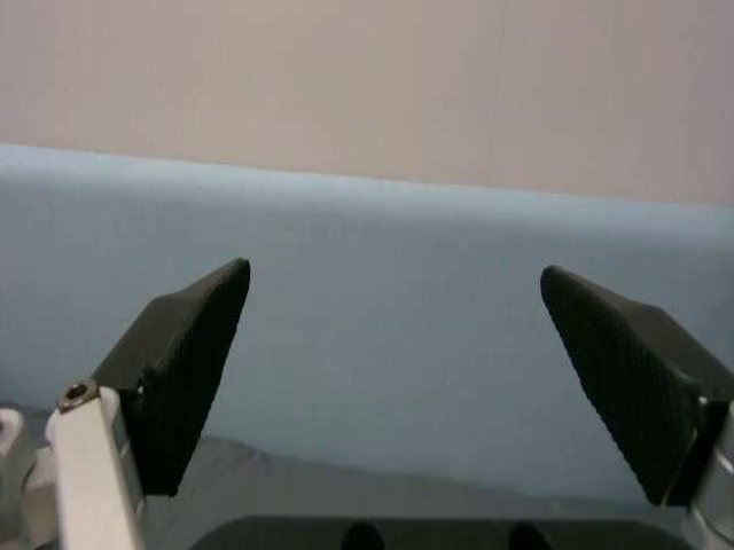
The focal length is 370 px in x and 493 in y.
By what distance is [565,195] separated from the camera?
56.0 centimetres

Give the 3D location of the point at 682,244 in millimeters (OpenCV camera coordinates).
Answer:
(481, -37, 555)

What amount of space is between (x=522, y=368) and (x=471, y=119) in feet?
1.007

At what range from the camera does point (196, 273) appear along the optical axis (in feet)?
2.065

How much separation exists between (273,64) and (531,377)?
55.9 centimetres

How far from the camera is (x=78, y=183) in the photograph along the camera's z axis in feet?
2.061

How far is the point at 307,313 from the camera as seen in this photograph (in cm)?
61.4

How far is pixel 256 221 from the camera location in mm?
599

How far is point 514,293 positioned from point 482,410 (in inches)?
6.06

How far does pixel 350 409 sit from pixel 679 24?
0.654 m

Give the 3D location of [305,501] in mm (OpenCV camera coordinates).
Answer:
(-85, 250, 555)

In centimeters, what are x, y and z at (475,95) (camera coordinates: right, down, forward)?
(17.7, -21.4, 58.4)

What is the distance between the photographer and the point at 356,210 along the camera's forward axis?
0.582 metres

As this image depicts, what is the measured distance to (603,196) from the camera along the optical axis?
0.589m

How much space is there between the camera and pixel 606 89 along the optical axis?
561mm

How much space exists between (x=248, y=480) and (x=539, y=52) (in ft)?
2.173

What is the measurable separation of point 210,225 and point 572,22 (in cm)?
60.4

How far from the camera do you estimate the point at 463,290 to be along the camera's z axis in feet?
1.901
